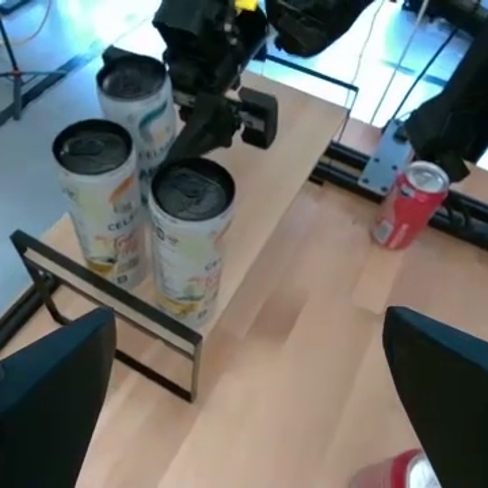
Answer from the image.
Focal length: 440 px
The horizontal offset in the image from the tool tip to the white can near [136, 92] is 0.063 m left.
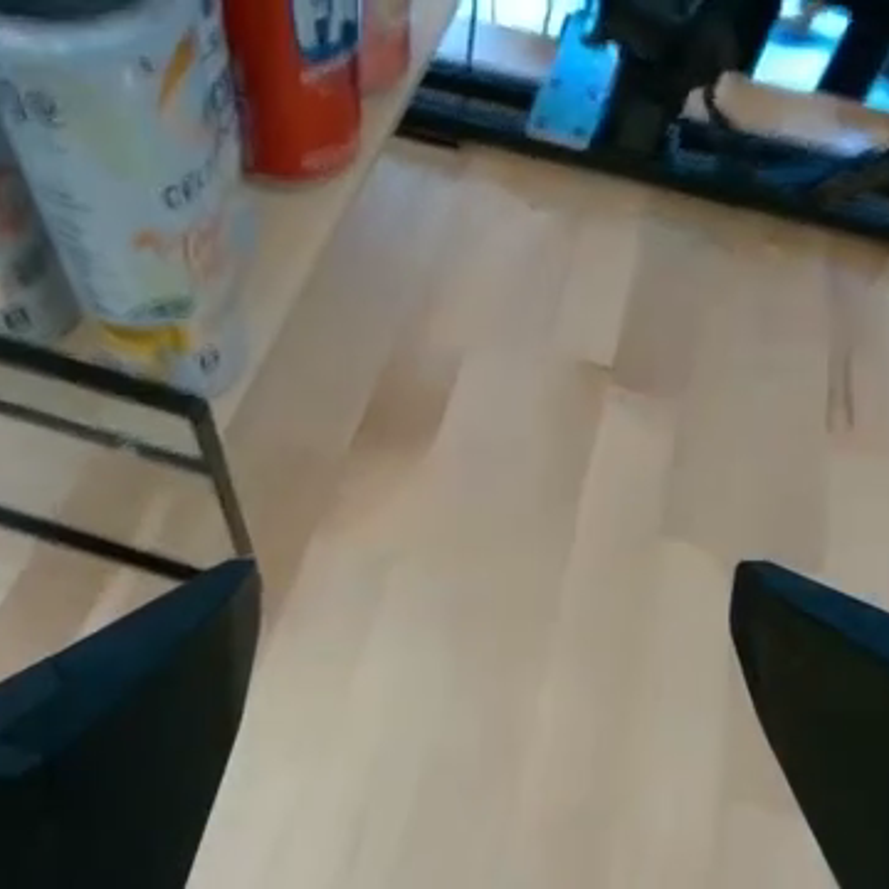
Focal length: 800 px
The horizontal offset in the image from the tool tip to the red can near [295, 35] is 0.060 m left.
